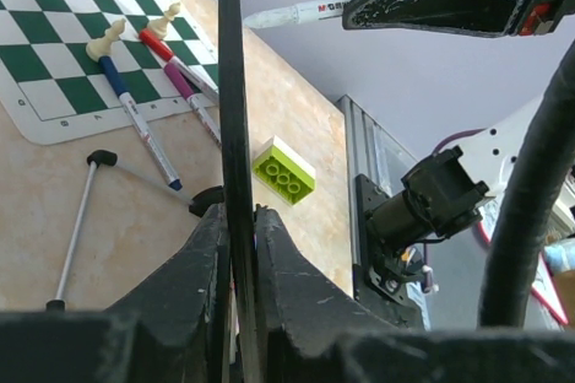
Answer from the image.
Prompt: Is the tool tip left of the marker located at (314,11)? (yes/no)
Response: yes

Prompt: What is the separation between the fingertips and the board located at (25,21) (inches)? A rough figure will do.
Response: approx. 15in

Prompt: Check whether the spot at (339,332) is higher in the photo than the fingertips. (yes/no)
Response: no

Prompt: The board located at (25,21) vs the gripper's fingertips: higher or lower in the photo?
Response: higher

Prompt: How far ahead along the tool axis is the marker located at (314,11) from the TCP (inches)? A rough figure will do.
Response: approx. 6in

